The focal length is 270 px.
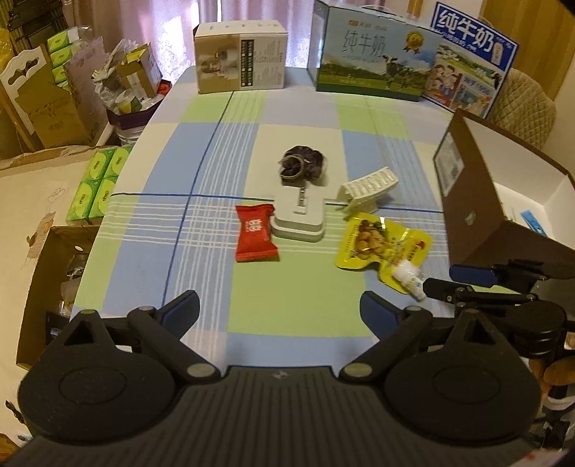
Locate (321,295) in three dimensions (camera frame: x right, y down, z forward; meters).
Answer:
(0.044, 0.071, 0.281)

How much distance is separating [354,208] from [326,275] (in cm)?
10.6

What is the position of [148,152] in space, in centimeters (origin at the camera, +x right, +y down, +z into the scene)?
(-21.8, -12.7, 39.4)

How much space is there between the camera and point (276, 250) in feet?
0.957

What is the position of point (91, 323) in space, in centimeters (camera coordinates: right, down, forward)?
(-6.6, 3.3, 7.2)

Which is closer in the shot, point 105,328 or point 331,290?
point 105,328

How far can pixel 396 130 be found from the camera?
474mm

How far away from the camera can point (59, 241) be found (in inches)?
19.23

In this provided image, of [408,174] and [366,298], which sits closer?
[366,298]

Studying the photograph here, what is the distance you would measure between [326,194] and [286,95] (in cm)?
28.0

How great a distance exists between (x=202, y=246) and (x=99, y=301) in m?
0.144

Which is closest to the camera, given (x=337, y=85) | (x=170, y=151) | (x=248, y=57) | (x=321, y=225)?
(x=321, y=225)

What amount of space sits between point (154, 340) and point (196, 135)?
0.411 metres

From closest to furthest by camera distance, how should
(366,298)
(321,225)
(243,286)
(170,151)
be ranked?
(366,298) → (243,286) → (321,225) → (170,151)

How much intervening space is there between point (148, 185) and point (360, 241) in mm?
302

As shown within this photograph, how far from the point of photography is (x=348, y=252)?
1.000 feet

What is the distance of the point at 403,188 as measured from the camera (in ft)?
1.262

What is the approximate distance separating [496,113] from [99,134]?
149.7cm

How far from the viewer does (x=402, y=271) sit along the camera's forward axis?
27.5cm

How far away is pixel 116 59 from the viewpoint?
759 millimetres

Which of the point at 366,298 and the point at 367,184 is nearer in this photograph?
the point at 366,298

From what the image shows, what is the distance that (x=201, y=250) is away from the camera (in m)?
0.303

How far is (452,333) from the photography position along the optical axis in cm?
6.9
